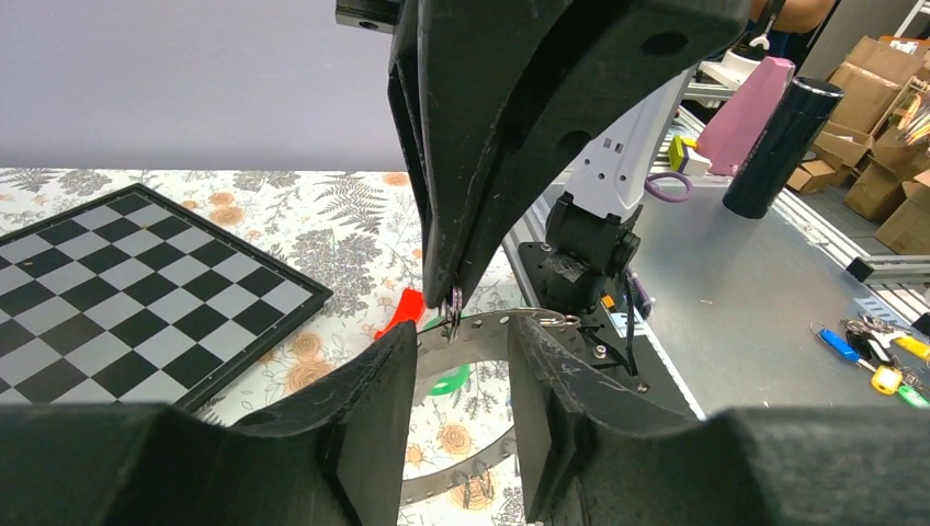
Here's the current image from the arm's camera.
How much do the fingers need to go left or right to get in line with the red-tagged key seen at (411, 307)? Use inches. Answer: 2.2 inches to the left
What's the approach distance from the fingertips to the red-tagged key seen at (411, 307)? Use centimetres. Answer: 20.4 centimetres
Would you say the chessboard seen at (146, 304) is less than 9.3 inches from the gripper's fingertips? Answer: no
